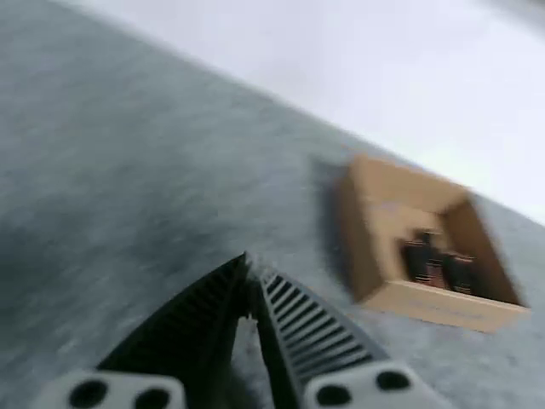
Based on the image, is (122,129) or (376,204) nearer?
(122,129)

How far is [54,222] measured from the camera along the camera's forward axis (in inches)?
10.90

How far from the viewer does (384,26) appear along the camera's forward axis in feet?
1.403

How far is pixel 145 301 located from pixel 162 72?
0.275 metres

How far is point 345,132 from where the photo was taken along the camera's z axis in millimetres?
493

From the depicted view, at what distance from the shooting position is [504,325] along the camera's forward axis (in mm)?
361

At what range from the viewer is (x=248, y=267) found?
123 millimetres

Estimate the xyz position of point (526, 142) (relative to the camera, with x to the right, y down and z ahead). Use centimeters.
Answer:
(31.9, -7.6, 48.2)

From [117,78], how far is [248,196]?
0.615 ft

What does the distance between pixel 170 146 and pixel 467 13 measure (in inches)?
13.15

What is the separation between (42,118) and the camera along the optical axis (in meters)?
0.331

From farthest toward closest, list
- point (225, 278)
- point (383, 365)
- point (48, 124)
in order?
1. point (48, 124)
2. point (225, 278)
3. point (383, 365)

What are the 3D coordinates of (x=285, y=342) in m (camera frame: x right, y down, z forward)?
(0.003, 0.033, 0.091)

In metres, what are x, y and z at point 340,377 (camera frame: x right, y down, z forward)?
(0.013, 0.034, 0.076)

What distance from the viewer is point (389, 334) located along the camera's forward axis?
1.061 ft

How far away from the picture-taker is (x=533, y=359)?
0.366m

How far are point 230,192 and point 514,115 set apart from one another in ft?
1.183

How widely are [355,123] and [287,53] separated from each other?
0.127m

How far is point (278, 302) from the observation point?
0.106m

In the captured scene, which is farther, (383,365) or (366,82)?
(366,82)

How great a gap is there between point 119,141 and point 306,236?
191mm

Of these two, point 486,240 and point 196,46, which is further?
point 196,46

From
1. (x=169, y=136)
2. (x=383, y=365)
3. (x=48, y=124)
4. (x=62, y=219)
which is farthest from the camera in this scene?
(x=169, y=136)
